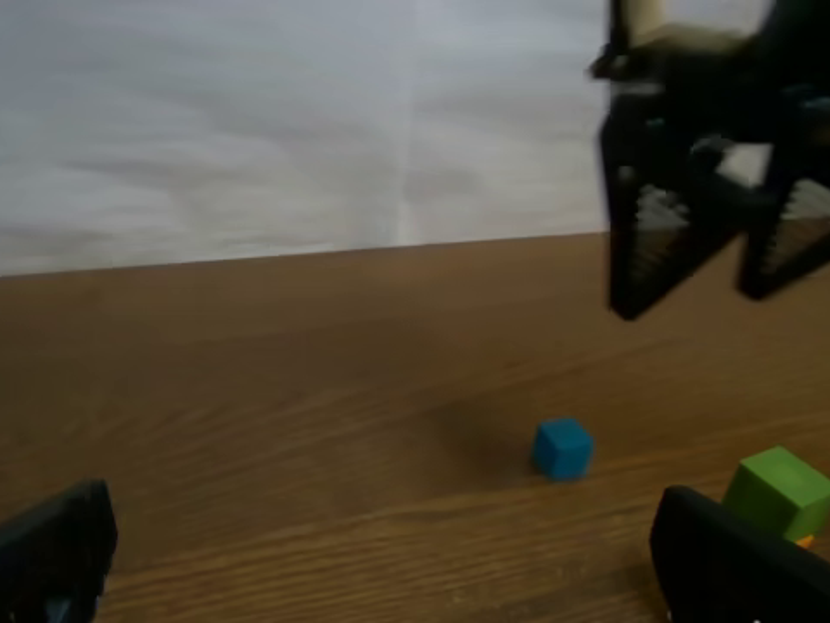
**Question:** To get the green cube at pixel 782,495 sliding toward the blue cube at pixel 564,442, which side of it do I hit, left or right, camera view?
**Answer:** Right.

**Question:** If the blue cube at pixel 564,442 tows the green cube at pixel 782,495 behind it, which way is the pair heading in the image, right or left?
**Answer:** Left.

